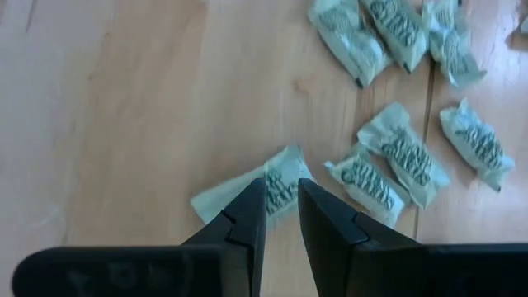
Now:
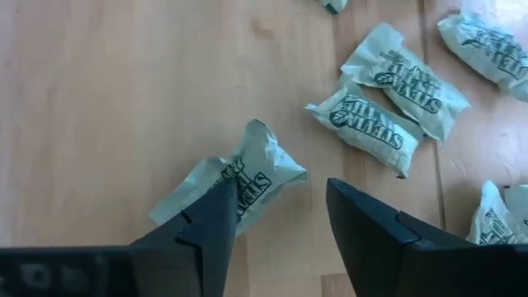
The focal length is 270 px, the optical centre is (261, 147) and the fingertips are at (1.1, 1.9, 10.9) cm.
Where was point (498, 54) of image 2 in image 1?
[480, 147]
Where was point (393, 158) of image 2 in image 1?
[383, 216]
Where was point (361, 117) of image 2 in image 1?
[365, 179]
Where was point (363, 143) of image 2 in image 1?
[363, 200]
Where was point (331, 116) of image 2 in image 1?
[342, 174]
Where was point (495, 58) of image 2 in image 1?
[477, 150]
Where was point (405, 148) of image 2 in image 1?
[394, 209]
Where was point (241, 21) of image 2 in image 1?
[285, 79]
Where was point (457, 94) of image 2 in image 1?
[443, 172]
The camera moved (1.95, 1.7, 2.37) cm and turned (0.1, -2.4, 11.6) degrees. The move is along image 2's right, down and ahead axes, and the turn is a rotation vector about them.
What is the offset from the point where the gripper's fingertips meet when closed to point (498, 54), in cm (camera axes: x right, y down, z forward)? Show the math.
In image 1: (480, 147)
Lens distortion: small
Corrected for the turn = (480, 147) rotated by (-0.1, 2.4, -11.6) degrees = (495, 101)
Disparity in y = 101 − 54 = 47 px
Pixels from centre = 101 − 147 = -46 px
Depth = (focal length × move down − pixels from centre × move ahead) / disparity = (270 × 1.7 − (-46) × 2.37) / 47 = (459 − (-109.02)) / 47 = 568.02 / 47 = 12.1 cm
Right of the camera ≈ 10.8 cm
Down from the camera ≈ -4.2 cm
From the fingertips = (right, down, depth) − fingertips = (10.8, -4.2, 12.1) − (1.1, 1.9, 10.9) = (9.7, -6.1, 1.2) cm
Between the fingers? no
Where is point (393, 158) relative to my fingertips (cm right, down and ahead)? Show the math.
In image 1: (383, 216)
Lens distortion: small
Corrected for the turn = (383, 216) rotated by (-0.1, 2.4, -11.6) degrees = (409, 190)
Disparity in y = 190 − 158 = 32 px
Pixels from centre = 190 − 147 = 43 px
Depth = (focal length × move down − pixels from centre × move ahead) / disparity = (270 × 1.7 − 43 × 2.37) / 32 = (459 − 101.91) / 32 = 357.09 / 32 = 11.2 cm
Right of the camera = (x − centre x) × depth / focal length = (393 − 261) × 11.2 / 270 = 5.5 cm
Down from the camera = (y − centre y) × depth / focal length = (158 − 147) × 11.2 / 270 = 0.5 cm
From the fingertips = (right, down, depth) − fingertips = (5.5, 0.5, 11.2) − (1.1, 1.9, 10.9) = (4.4, -1.4, 0.3) cm
Between the fingers? maybe
